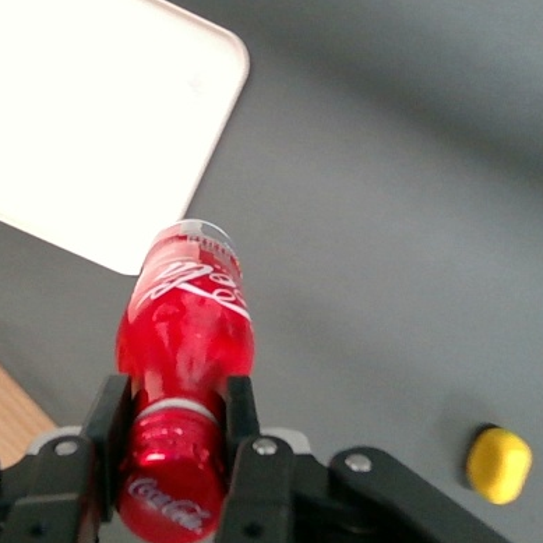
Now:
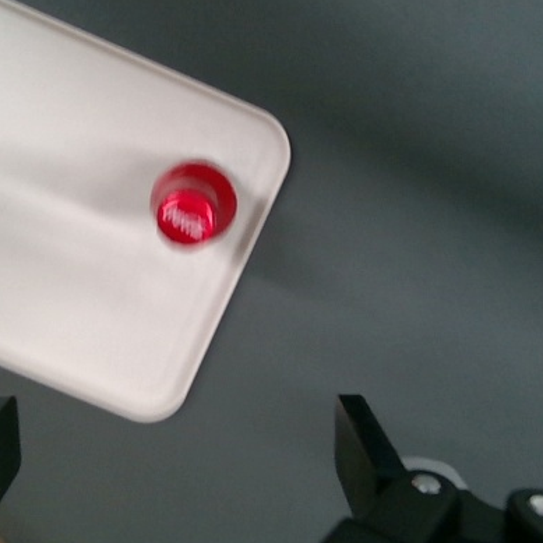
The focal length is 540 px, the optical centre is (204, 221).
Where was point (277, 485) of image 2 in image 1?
hidden
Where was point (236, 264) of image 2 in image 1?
[205, 151]
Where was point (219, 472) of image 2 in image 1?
hidden
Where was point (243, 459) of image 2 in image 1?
hidden
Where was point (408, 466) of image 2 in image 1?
on the gripper
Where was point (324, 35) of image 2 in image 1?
out of view
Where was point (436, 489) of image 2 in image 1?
on the gripper
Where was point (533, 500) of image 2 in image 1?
on the gripper
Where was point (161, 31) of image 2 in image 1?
out of view
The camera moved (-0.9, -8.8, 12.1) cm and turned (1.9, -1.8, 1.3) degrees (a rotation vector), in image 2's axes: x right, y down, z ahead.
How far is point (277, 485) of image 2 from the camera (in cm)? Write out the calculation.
Same point in image 1: hidden, so can't triangulate
Estimated depth ~ 46.2 cm
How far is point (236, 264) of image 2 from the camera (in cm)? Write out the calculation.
Same point in image 1: (205, 151)
Lens distortion: small
With the camera's turn undone = (205, 151) rotated by (-1.9, 1.8, -1.3) degrees = (221, 169)
Disparity in y = 169 - 264 = -95 px
Pixels from centre = 169 - 221 = -52 px
Depth = (focal length * move down - pixels from centre * move ahead) / disparity = (540 * (-8.8) - (-52) * 12.1) / (-95) = (-4752 - (-629.2)) / (-95) = -4122.8 / (-95) = 43.4 cm
